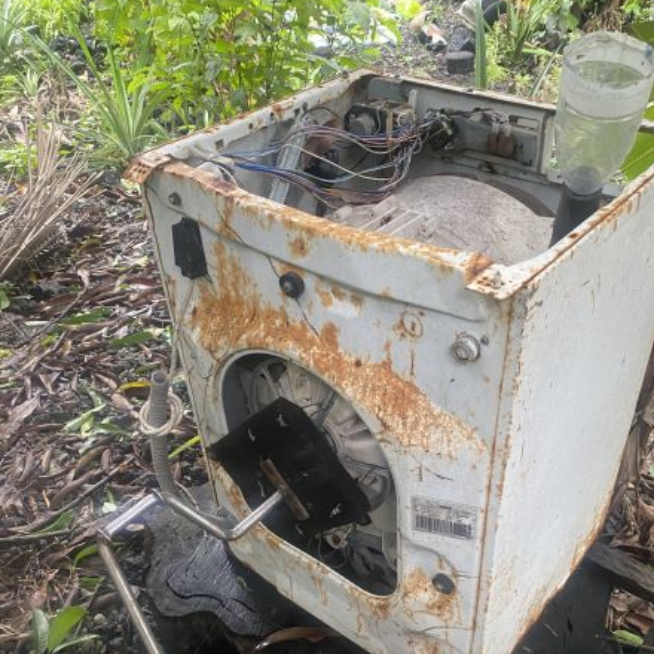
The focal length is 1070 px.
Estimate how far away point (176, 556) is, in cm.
185.0
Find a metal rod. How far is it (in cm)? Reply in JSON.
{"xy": [138, 619], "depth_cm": 153.9}
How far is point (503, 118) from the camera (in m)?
1.566
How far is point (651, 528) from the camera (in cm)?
208.6
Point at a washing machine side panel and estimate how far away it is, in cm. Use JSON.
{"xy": [571, 399], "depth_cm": 134.5}
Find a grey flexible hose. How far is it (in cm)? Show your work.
Pixel: (161, 439)
Opposite edges: (155, 372), (165, 491)
Span in the image = √((165 - 155)² + (491 - 372)²) = 119 px
Real span ≈ 16.6 cm
Depth = focal length · real span / span in the image = 1070 · 16.6 / 119 = 149.3 cm
